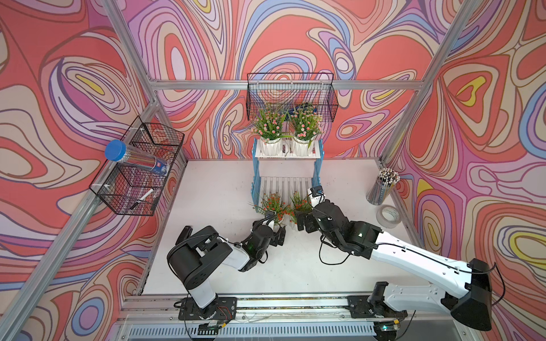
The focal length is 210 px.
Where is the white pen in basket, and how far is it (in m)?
(137, 203), 0.723 m
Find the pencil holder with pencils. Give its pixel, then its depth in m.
(387, 179), 0.902 m
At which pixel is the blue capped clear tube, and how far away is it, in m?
(138, 158), 0.690 m
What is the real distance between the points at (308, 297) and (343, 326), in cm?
14.4
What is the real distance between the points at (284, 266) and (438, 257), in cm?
54.0
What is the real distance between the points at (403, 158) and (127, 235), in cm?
130.7
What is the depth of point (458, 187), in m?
0.76
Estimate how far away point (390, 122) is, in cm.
108.8
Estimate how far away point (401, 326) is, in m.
0.71
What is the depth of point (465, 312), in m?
0.42
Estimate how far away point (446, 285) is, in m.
0.42
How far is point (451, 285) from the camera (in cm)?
41.2
